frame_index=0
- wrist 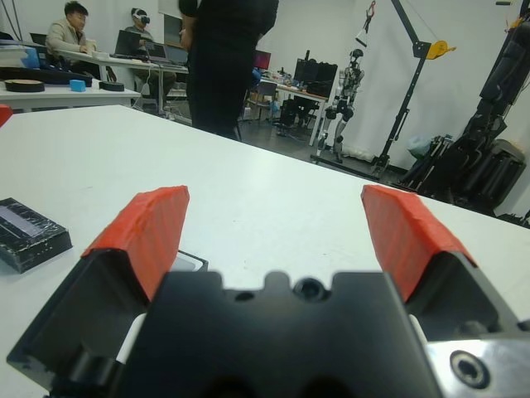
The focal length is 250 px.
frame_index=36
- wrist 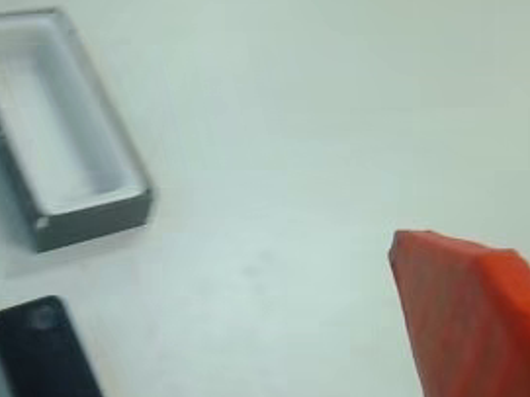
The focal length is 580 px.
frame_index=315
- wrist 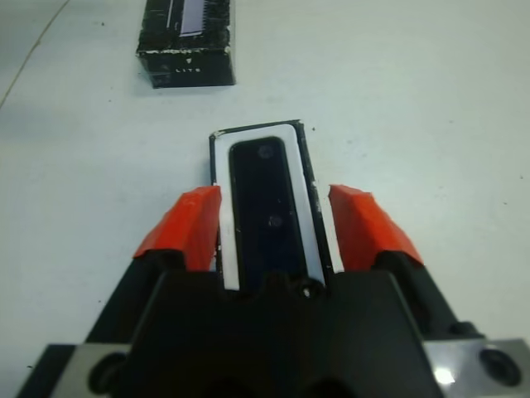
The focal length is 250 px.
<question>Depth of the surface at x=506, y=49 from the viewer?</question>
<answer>0.17 metres</answer>
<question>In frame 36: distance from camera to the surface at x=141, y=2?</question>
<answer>0.31 metres</answer>
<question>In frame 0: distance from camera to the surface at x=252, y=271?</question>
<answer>0.30 metres</answer>
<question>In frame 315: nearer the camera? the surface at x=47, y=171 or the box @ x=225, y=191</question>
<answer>the box @ x=225, y=191</answer>
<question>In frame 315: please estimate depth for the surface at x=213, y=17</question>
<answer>0.15 metres</answer>
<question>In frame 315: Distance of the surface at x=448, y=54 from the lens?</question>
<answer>0.17 metres</answer>
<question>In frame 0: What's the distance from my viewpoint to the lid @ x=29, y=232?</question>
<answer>0.25 metres</answer>
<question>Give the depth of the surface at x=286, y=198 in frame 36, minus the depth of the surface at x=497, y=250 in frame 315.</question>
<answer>0.14 metres</answer>
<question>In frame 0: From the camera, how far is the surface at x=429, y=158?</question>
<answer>2.26 metres</answer>
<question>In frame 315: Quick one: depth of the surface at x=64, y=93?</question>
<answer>0.16 metres</answer>
